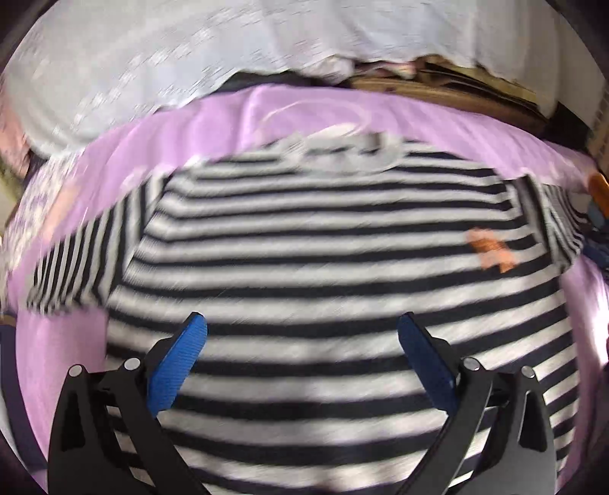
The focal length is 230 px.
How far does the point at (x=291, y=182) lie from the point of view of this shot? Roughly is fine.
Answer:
About 23 cm.
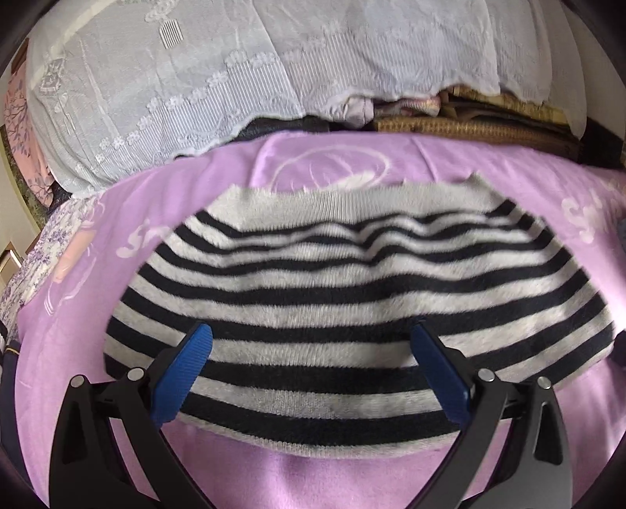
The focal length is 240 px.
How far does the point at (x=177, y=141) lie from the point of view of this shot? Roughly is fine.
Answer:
About 48 cm.
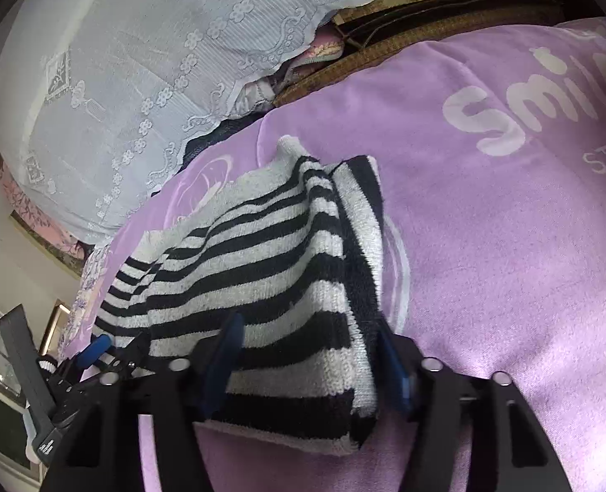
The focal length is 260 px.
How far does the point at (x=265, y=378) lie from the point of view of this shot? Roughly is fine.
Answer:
About 10 cm.
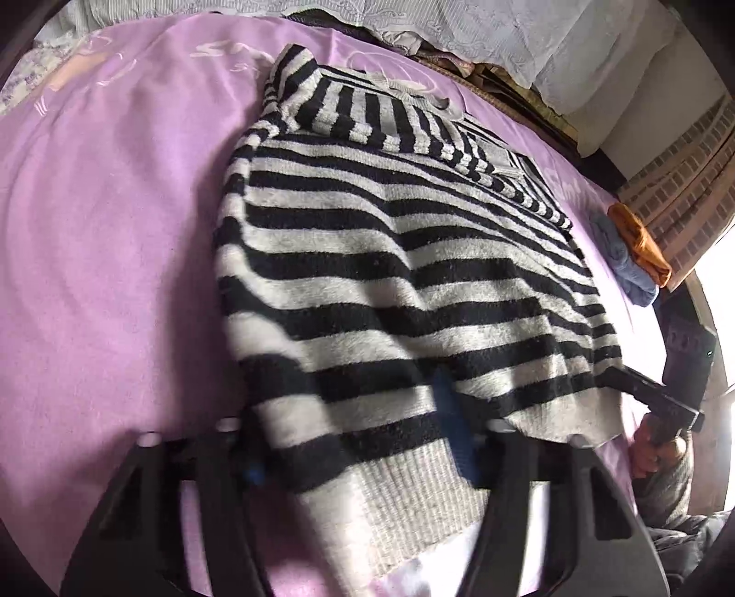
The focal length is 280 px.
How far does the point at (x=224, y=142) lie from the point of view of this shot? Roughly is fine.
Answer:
About 13 cm.
